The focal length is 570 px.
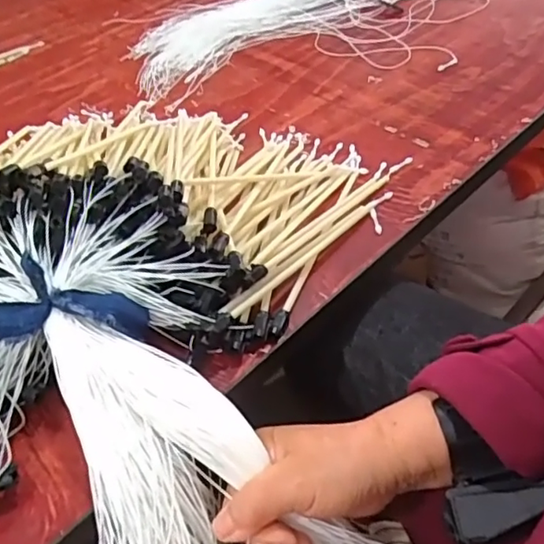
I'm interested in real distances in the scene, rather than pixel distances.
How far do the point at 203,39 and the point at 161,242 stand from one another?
418 millimetres

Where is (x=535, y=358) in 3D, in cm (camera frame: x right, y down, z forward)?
(15.8, 5.1, 35.2)

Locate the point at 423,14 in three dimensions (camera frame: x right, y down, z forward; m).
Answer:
(0.201, -0.343, 0.749)

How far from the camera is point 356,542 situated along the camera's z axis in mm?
367

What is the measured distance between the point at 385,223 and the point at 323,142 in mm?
131

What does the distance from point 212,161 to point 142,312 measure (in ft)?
0.613

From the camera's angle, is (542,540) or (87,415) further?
(87,415)

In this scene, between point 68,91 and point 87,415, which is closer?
point 87,415

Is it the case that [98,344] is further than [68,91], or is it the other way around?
[68,91]

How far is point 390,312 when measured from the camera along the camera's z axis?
464 millimetres

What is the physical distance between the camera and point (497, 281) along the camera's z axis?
1.120m

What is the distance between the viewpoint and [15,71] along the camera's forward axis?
28.26 inches

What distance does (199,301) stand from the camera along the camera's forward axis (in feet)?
1.332

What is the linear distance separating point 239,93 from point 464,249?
2.034 ft

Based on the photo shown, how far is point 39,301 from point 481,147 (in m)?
0.423

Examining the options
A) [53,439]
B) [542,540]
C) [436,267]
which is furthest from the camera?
[436,267]

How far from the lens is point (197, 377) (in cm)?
36.8

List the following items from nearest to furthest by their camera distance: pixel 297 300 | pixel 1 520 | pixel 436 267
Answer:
pixel 1 520 → pixel 297 300 → pixel 436 267

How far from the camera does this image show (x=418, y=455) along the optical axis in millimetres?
351

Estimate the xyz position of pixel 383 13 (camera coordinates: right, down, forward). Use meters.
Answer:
(0.151, -0.350, 0.761)

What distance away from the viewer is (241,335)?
411 mm

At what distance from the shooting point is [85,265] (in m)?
0.398

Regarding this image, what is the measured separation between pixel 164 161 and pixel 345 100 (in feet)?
0.834
